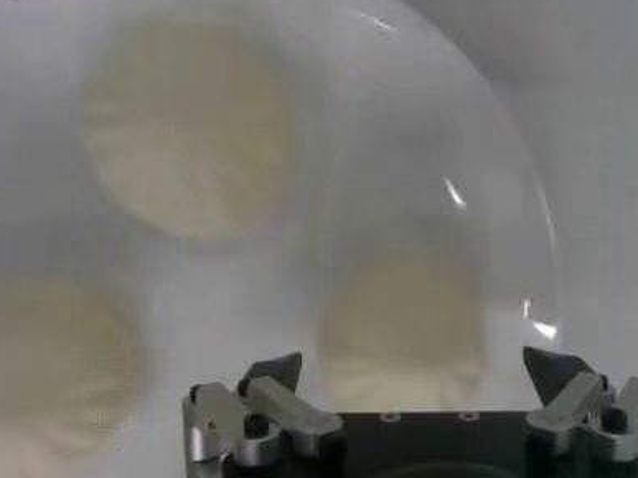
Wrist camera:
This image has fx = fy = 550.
Question: Could you estimate how far the spot at column 89, row 149 is from the camera?
(1) 907 mm
(2) 116 mm
(3) 231 mm
(4) 457 mm
Answer: (3)

Question: At what distance from the camera does the spot at column 525, row 256 appear?
(1) 145 mm
(2) 253 mm
Answer: (2)

Question: Camera-to-spot at column 109, row 177 range?
(1) 492 mm
(2) 1038 mm
(3) 233 mm
Answer: (3)

Question: does the spot at column 473, row 226 sit further than 200 mm away from the lens
(1) No
(2) Yes
Answer: (2)

Question: I'd like the distance from the camera to the spot at column 284, row 333.
(1) 416 mm
(2) 250 mm
Answer: (2)

Question: At what distance from the camera does the spot at column 271, row 337 appear?
(1) 449 mm
(2) 1453 mm
(3) 808 mm
(4) 250 mm
Answer: (4)

